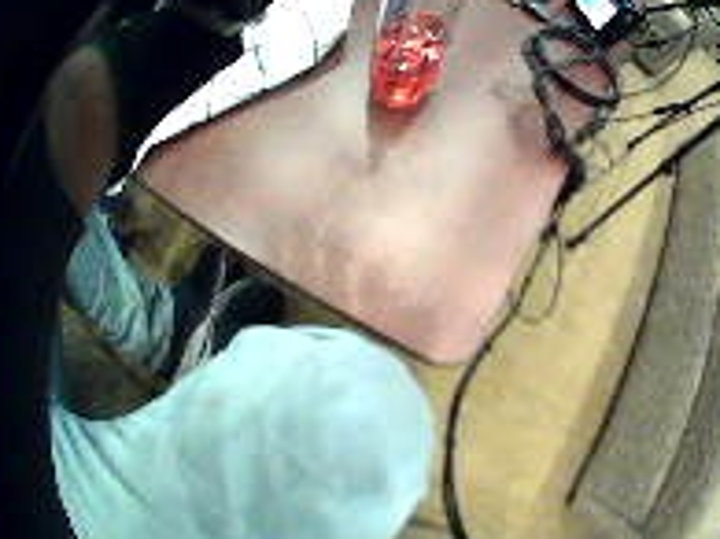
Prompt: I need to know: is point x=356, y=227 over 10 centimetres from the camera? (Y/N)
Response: Y

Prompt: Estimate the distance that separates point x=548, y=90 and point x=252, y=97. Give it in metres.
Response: ~0.345 metres

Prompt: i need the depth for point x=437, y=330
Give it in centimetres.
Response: 22.2 centimetres from the camera.

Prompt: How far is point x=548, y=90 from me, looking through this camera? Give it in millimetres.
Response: Close to 273 millimetres.

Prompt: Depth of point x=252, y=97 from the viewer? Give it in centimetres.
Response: About 26.6 centimetres from the camera.

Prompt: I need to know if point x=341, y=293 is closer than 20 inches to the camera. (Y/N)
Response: Y

